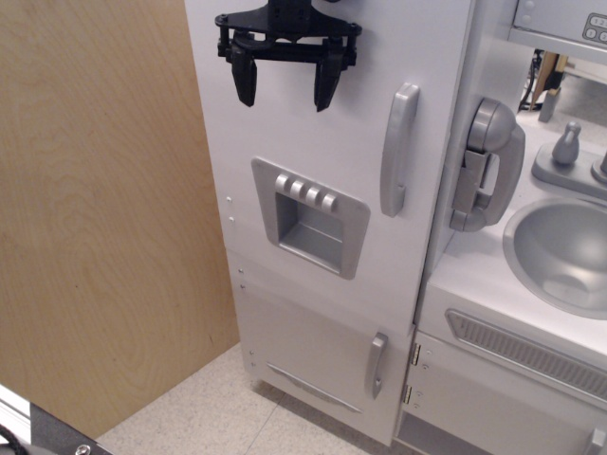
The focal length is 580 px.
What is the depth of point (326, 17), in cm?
41.8
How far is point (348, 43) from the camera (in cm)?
41.6
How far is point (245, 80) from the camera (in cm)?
42.8
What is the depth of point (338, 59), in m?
0.413
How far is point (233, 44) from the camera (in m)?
0.413
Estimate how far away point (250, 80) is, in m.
0.428
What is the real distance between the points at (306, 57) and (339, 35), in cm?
3.0
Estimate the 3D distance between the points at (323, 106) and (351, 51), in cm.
4.7
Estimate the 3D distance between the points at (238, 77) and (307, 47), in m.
0.055
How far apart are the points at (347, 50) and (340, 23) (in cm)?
2.0
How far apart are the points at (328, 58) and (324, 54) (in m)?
0.008
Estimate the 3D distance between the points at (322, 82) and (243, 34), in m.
0.067
